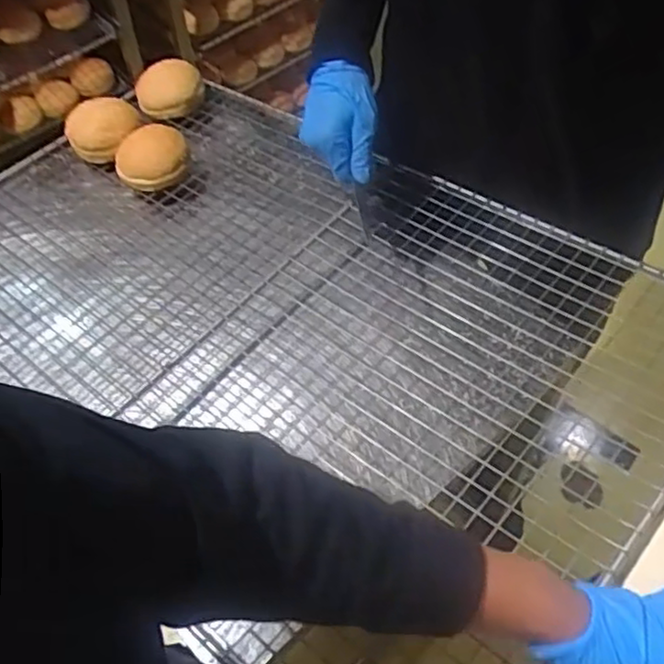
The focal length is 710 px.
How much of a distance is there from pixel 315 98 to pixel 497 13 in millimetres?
260

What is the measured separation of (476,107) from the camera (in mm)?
994

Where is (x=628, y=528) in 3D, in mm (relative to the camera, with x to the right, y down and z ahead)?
(230, 153, 554)

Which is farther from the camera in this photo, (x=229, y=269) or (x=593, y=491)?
(x=229, y=269)

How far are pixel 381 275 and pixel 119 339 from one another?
30.0 cm

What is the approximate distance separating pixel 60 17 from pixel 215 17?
1.183 ft

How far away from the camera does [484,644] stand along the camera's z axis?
514mm

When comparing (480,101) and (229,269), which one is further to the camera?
(480,101)

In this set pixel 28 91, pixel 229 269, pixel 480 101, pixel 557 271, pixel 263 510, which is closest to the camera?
pixel 263 510

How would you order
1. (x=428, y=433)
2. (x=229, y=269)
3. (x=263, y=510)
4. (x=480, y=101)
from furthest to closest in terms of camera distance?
(x=480, y=101) > (x=229, y=269) > (x=428, y=433) > (x=263, y=510)

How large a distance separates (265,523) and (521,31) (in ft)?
2.35

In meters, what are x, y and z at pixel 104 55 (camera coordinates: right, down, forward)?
(-0.502, -0.609, 1.571)

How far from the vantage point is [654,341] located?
67.1cm

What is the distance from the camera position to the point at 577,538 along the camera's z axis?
55.9cm

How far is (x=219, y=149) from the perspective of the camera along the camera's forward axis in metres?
0.97

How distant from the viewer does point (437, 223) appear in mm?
806

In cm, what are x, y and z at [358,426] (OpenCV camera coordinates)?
(2.6, 9.2, 70.1)

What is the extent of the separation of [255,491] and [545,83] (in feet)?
2.43

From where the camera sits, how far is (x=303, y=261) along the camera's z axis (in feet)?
2.69

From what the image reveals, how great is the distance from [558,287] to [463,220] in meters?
0.14

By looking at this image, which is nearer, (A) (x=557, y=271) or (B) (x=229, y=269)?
(A) (x=557, y=271)

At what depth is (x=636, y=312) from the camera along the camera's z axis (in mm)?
693

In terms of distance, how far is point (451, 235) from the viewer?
0.81 meters
